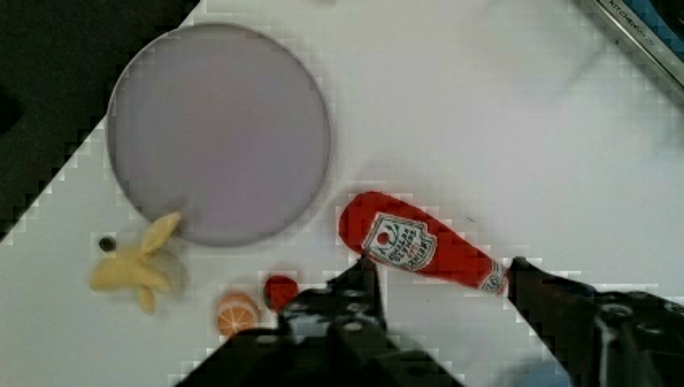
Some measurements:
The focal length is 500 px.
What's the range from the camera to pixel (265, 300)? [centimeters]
about 56.0 cm
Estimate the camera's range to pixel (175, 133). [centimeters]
about 54.7 cm
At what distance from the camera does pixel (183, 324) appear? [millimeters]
about 556 mm
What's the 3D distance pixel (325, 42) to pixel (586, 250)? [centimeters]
about 38.4 cm
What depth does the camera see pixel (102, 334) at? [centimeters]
about 55.2 cm
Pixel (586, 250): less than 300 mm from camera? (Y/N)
N
